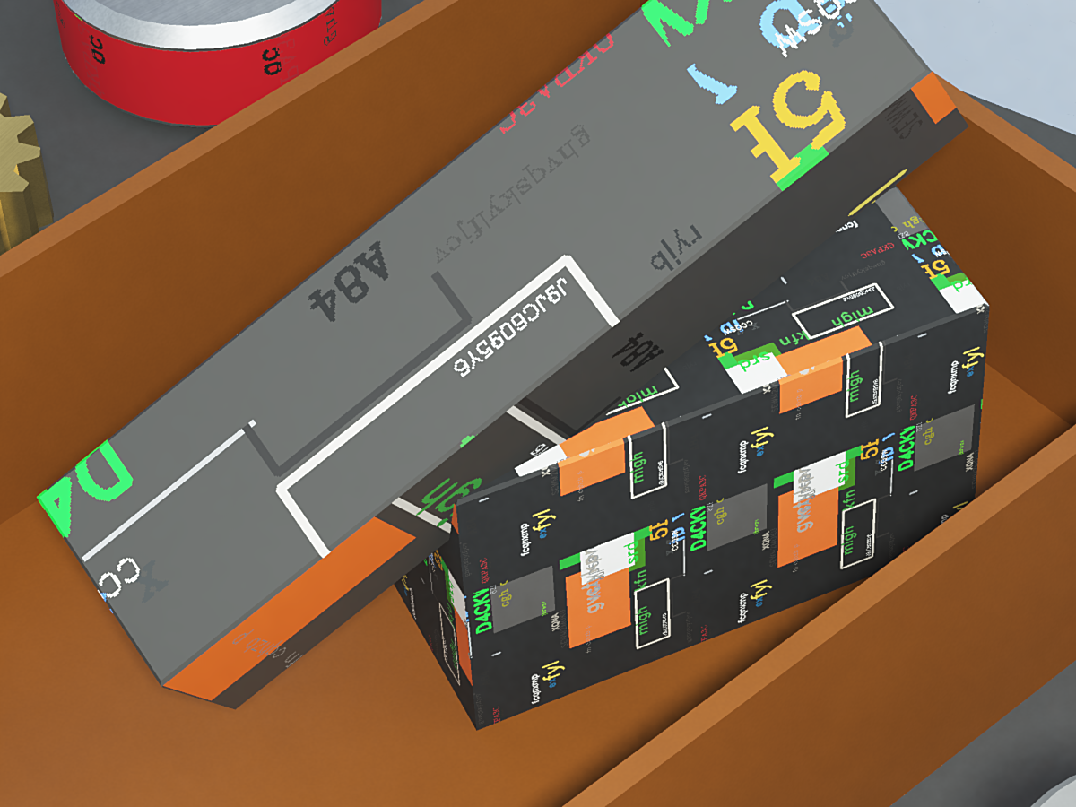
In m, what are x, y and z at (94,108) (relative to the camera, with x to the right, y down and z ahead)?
(-0.115, -0.076, 0.909)

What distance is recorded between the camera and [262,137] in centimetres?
79.7

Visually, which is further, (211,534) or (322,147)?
(322,147)

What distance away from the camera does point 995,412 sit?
32.32 inches

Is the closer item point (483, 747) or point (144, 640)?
point (144, 640)

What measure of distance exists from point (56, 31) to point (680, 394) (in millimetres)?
276

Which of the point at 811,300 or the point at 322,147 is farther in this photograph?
the point at 322,147

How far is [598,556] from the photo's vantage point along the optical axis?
2.428 feet

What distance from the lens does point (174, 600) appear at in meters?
0.697

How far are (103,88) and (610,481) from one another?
0.779 feet

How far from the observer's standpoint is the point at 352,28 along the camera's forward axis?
35.41 inches

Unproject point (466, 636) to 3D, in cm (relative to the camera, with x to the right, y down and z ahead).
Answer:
(-1.5, 4.9, 74.0)

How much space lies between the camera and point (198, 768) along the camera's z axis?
0.761 metres

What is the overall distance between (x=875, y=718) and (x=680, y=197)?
0.120 metres

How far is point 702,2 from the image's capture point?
2.259ft

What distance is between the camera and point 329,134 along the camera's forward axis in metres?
0.813

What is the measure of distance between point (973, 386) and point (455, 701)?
0.133 metres

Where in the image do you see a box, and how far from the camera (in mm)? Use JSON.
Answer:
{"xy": [490, 323], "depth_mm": 689}
